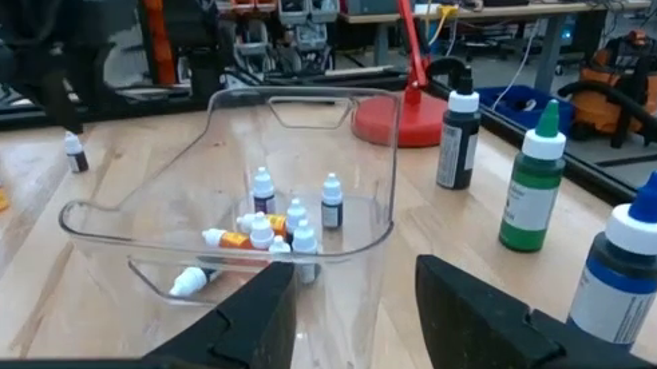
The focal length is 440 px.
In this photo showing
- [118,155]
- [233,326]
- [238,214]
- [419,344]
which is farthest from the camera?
[118,155]

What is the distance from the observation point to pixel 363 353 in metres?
0.235

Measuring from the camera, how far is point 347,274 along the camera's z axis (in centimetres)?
19.2

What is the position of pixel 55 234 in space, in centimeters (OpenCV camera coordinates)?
(-25.1, 4.6, 38.6)

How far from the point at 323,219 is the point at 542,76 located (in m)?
2.570

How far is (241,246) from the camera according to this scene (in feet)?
1.101

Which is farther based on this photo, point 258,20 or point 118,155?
point 258,20

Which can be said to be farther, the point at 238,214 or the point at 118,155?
the point at 118,155

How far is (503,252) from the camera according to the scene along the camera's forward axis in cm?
35.5

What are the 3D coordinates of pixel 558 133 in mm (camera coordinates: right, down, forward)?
(167, -37, 320)

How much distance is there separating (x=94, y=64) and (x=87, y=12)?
71 mm

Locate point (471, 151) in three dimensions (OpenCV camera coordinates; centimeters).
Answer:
(14.1, -3.2, 43.4)

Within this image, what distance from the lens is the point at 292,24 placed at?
1.835 meters

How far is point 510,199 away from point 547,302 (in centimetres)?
8.3

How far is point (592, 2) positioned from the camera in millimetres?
2237

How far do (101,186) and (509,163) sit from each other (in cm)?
45.8

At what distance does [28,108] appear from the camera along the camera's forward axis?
2.107ft

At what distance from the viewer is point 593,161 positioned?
6.722 feet

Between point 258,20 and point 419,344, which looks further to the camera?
point 258,20

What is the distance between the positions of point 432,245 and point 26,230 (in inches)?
14.59

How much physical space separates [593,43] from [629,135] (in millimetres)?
836

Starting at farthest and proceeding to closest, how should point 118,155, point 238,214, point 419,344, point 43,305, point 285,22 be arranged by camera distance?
point 285,22 → point 118,155 → point 238,214 → point 43,305 → point 419,344

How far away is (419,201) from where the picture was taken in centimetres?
43.0
